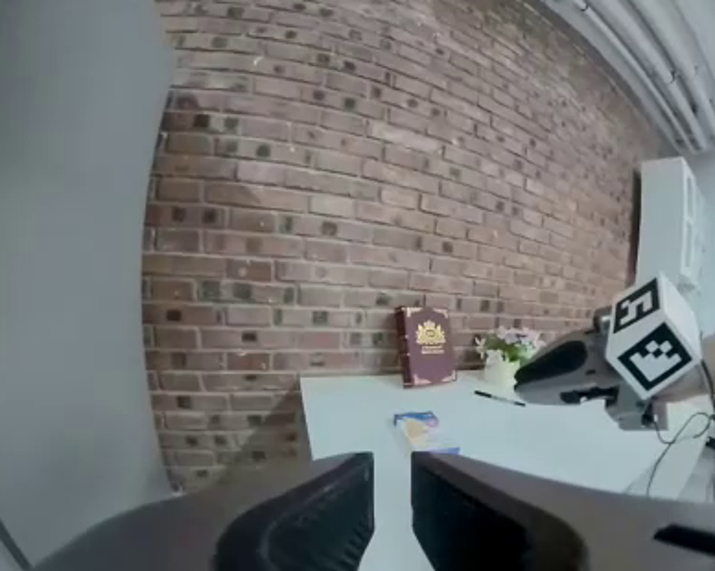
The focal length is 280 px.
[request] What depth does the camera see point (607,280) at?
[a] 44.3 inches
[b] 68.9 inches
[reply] a
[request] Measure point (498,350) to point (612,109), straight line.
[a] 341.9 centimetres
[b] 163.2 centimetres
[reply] b
